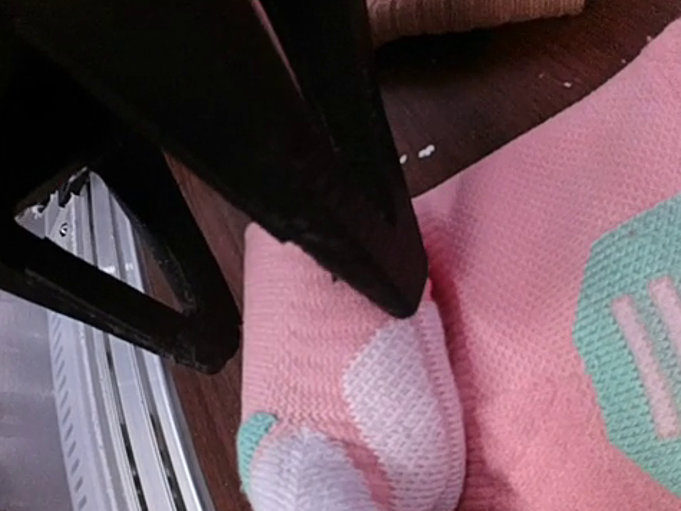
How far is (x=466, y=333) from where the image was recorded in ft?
0.270

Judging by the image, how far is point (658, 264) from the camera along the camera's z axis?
61 mm

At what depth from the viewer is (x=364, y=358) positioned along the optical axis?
0.244 feet

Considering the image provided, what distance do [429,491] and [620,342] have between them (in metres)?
0.037

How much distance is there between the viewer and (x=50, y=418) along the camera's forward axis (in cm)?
24.7

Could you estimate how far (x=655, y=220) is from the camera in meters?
0.062

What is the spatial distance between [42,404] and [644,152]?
1.095 feet

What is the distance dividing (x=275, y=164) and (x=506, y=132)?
0.208 ft

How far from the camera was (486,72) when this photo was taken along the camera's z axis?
10.5 centimetres

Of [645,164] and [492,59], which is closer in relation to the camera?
[645,164]

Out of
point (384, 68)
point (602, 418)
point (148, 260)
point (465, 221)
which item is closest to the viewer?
point (602, 418)

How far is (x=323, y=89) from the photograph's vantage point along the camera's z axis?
7.4 cm

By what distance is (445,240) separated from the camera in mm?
92

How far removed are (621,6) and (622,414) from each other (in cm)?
8.3

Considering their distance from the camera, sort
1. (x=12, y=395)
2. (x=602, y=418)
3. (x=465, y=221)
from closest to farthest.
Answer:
(x=602, y=418), (x=465, y=221), (x=12, y=395)

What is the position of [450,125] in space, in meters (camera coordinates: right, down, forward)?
(0.026, -0.030, 0.109)

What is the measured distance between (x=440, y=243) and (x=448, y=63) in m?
0.051

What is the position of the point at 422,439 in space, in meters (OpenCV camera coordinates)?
(0.013, 0.028, 0.070)

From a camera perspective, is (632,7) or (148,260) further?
(148,260)

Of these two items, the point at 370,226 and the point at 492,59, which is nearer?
the point at 370,226

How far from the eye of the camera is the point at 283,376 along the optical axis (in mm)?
77

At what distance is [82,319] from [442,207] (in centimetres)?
7.7

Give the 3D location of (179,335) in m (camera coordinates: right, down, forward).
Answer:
(-0.035, 0.017, 0.102)
